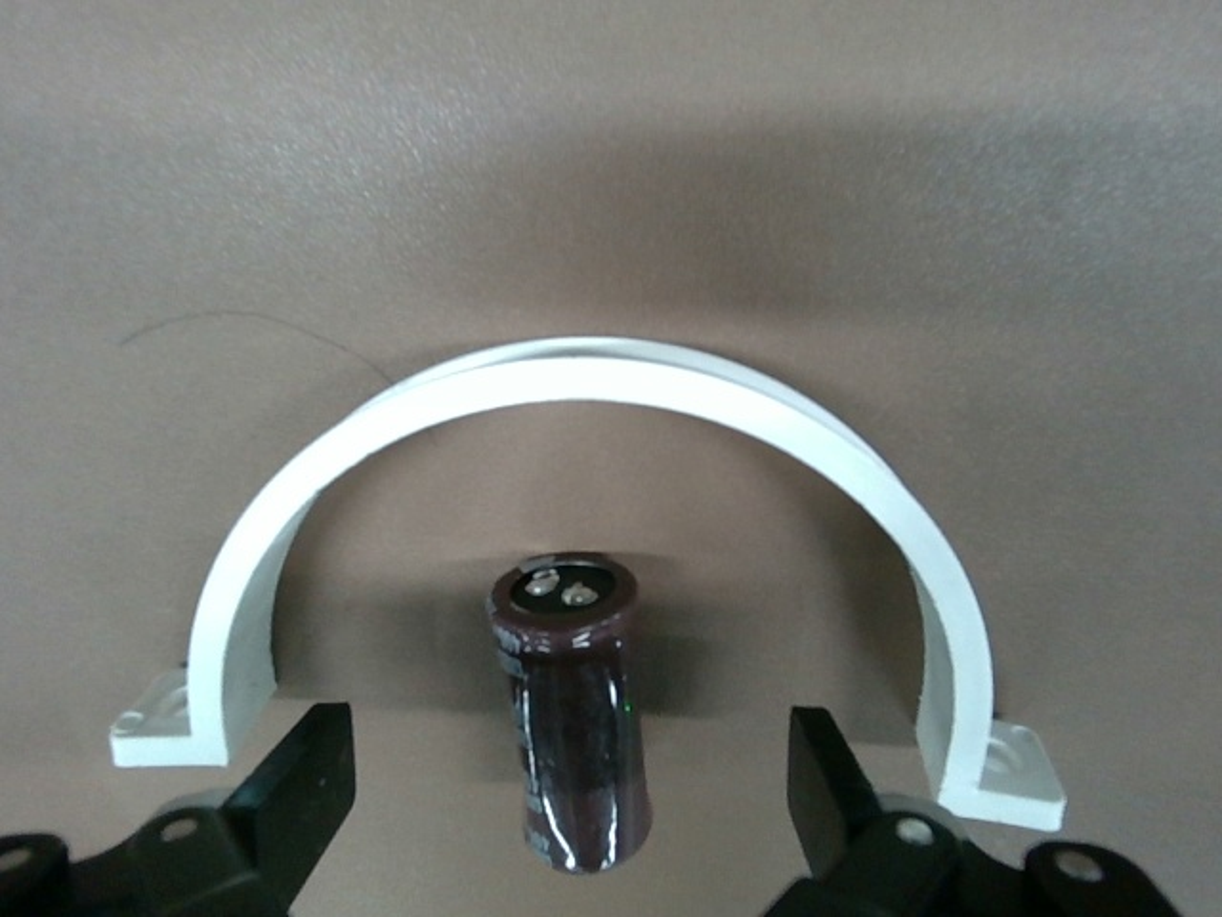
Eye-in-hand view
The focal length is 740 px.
Query: Which has the larger depth value, the white half-round clamp located at (573, 394) or the electrolytic capacitor located at (573, 736)? Answer in a sentence.
Result: The electrolytic capacitor, it's more distant.
Query: need width of the electrolytic capacitor located at (573, 736)
Tell me briefly.
Result: Just about 24 mm.
Query: I'm curious how long the electrolytic capacitor located at (573, 736) is. Tell me briefly.
Result: close to 67 mm
